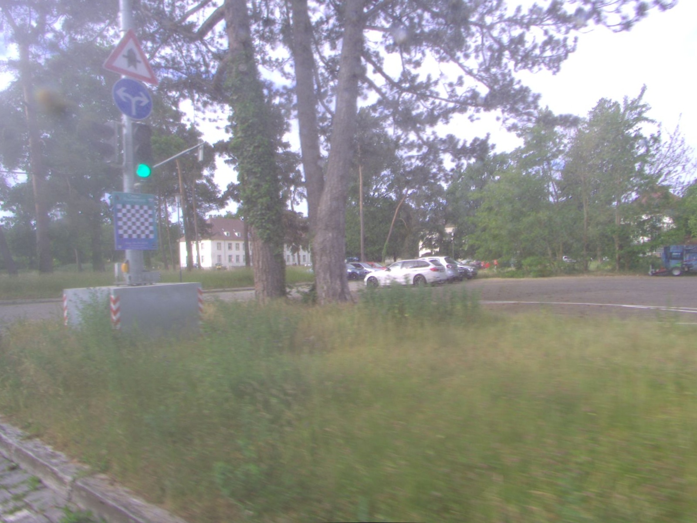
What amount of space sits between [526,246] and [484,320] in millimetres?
22946

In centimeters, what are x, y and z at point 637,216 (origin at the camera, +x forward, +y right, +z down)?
(2197, 1530, -229)

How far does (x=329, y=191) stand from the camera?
9790 millimetres

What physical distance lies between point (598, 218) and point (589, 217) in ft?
1.64

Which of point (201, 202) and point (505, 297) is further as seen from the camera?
point (201, 202)

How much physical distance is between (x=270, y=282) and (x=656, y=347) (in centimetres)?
710

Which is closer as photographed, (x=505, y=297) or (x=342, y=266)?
(x=342, y=266)

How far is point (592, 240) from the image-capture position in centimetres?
2609

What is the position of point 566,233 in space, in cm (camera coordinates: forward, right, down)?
(2439, 1269, -156)

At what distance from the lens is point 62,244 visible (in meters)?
32.6

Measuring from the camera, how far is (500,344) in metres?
5.53

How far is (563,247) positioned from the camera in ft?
91.3

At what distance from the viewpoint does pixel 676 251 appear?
2460cm

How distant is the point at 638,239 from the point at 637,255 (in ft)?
6.12

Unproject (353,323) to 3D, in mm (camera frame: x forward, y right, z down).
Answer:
(6936, 86, 967)

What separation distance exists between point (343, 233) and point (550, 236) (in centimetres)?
2175

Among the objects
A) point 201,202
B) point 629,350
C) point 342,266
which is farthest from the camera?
point 201,202

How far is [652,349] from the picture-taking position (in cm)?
476

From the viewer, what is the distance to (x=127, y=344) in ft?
16.7

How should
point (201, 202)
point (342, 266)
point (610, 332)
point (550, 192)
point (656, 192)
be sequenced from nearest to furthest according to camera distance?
point (610, 332)
point (342, 266)
point (656, 192)
point (550, 192)
point (201, 202)

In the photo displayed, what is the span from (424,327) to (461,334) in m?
0.66

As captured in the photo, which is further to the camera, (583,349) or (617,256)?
(617,256)

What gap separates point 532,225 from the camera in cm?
2666
